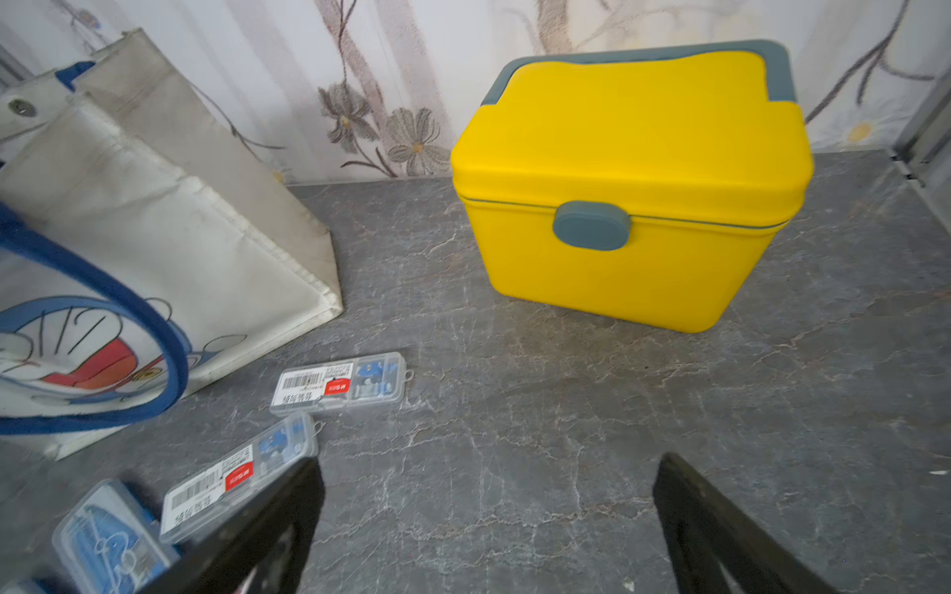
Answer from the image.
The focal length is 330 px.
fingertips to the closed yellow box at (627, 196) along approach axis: 13 cm
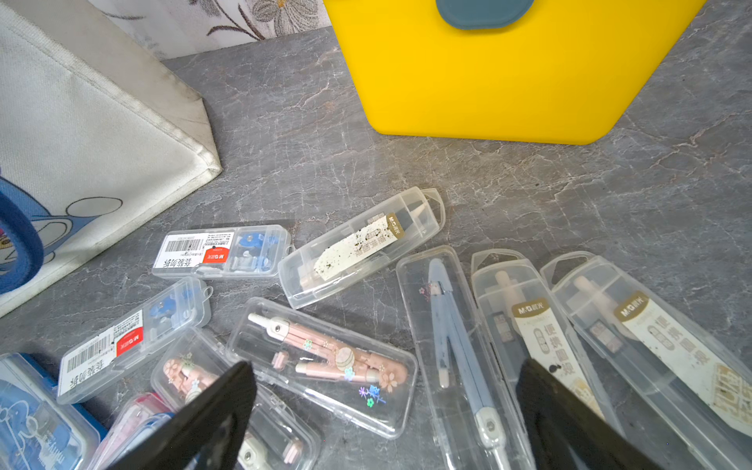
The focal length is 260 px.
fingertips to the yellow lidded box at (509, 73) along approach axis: 13 cm
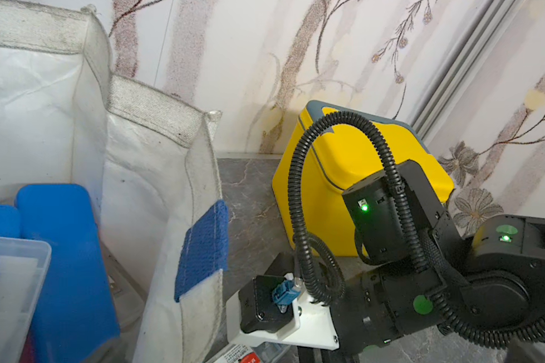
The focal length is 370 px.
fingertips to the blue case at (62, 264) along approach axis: 14 cm
